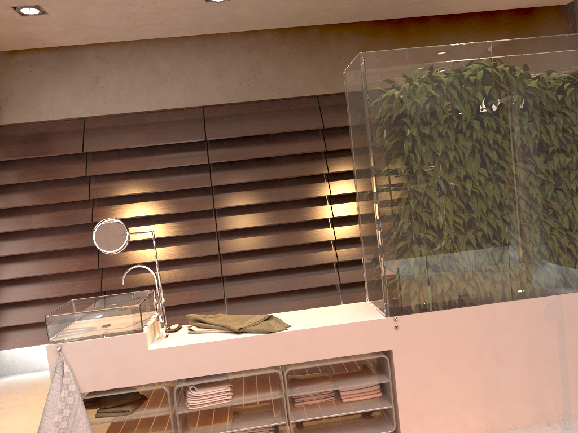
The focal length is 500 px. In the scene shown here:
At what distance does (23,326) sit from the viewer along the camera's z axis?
4.12m

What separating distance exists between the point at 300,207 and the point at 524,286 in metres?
2.20

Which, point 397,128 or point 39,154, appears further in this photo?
point 39,154

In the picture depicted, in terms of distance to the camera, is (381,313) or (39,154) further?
(39,154)

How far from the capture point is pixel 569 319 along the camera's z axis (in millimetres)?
2368

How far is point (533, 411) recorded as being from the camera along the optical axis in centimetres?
238

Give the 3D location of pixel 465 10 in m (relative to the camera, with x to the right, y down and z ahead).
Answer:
(1.42, -1.65, 4.01)

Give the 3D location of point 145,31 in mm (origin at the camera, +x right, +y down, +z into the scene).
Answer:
(-1054, -1360, 3672)

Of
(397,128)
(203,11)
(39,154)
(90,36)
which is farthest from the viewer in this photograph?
(39,154)

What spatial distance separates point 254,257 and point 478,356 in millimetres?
2259

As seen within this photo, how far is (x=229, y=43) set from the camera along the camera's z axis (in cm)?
415

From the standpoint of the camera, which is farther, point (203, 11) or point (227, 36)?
point (227, 36)

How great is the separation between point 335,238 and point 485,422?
2198 millimetres

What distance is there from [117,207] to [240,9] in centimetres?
185

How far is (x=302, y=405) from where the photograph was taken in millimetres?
2415

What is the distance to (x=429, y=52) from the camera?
7.36 ft

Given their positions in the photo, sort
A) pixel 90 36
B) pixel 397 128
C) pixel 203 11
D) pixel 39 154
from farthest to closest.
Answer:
pixel 39 154 > pixel 90 36 > pixel 203 11 > pixel 397 128

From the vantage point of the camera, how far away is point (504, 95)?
2.28 meters

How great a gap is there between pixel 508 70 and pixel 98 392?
7.70 ft

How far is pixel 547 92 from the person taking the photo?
2.30 meters

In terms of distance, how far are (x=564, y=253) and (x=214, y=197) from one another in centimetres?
266

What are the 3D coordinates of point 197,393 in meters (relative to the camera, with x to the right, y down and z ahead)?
(-0.41, 0.79, 2.23)

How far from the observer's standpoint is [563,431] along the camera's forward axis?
2301mm
